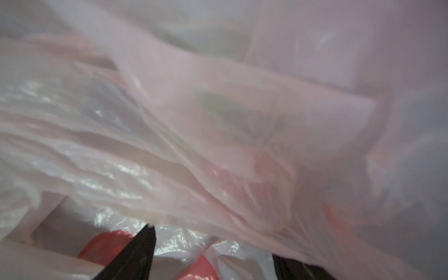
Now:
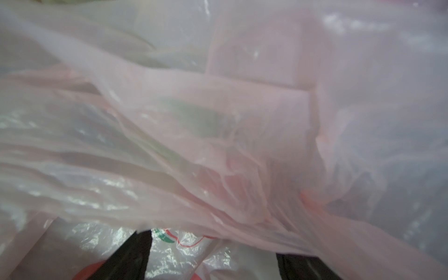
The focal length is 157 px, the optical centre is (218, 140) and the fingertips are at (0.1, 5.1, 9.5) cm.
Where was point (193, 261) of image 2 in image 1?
[202, 243]
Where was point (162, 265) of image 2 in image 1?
[171, 243]
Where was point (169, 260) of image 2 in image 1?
[179, 240]
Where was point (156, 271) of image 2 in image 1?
[166, 248]
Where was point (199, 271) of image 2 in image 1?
[207, 254]
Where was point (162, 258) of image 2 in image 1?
[172, 237]
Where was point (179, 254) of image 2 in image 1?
[189, 235]
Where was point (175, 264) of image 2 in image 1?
[184, 244]
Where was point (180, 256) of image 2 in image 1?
[190, 237]
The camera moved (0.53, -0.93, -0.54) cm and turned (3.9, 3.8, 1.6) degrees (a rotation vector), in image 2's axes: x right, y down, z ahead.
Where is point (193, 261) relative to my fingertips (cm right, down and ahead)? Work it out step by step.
Same point in image 1: (202, 243)
Lens distortion: small
With the camera's turn undone = (202, 243) rotated by (-3.9, -3.8, -1.6) degrees = (194, 261)
Shift in x = 194 - 193 = 1 px, too small to triangulate
Estimated depth ≈ 14.3 cm
Right of the camera ≈ -2.3 cm
Down from the camera ≈ 10.2 cm
Offset = (right, down, depth) - fingertips = (-2.3, 10.2, 14.3) - (0.1, 5.1, 9.5) = (-2.4, 5.1, 4.8) cm
Between the fingers? no
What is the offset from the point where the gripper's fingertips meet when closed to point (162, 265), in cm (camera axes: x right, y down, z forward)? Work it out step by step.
Same point in image 1: (171, 243)
Lens distortion: small
With the camera's turn undone = (171, 243) rotated by (-3.9, -3.8, -1.6) degrees = (160, 263)
Shift in x = 160 - 162 = -2 px, too small to triangulate
Estimated depth ≈ 14.1 cm
Right of the camera ≈ -5.1 cm
Down from the camera ≈ 10.4 cm
Offset = (right, down, depth) - fingertips = (-5.1, 10.4, 14.1) - (0.1, 5.1, 9.5) = (-5.2, 5.3, 4.6) cm
Between the fingers? no
